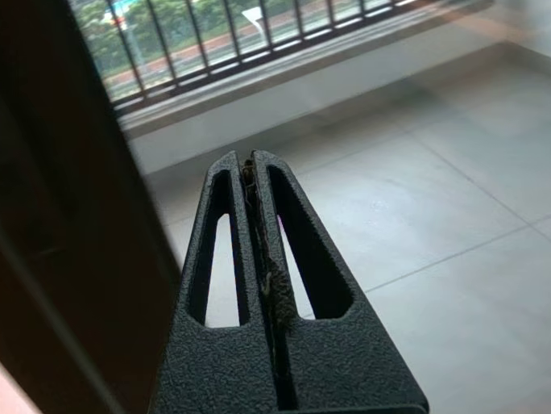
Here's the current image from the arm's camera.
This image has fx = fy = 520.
Quick one: the point at (532, 280) or the point at (231, 22), which is farther out from the camera?

point at (231, 22)

Quick one: depth of the point at (427, 125) (m)? Digits only.

1.87

How far away does the point at (344, 135) sit from the point where this was shot (m)? Digits only.

1.95

